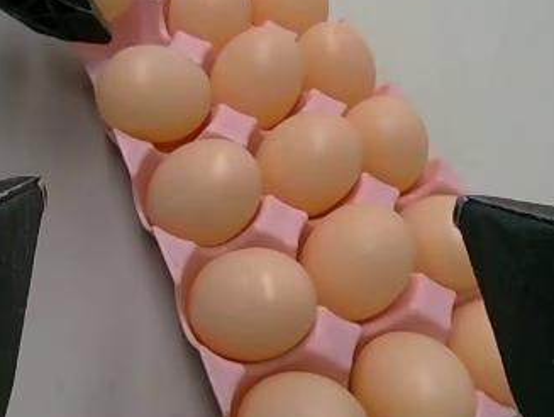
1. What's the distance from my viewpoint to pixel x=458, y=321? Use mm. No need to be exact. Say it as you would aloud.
Two hundred fifty millimetres.
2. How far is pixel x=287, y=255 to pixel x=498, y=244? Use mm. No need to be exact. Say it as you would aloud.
One hundred forty-three millimetres.
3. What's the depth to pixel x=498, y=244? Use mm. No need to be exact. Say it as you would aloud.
Ninety-six millimetres.
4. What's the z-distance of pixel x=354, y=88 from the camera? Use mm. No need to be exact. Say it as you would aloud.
Two hundred ninety-one millimetres.
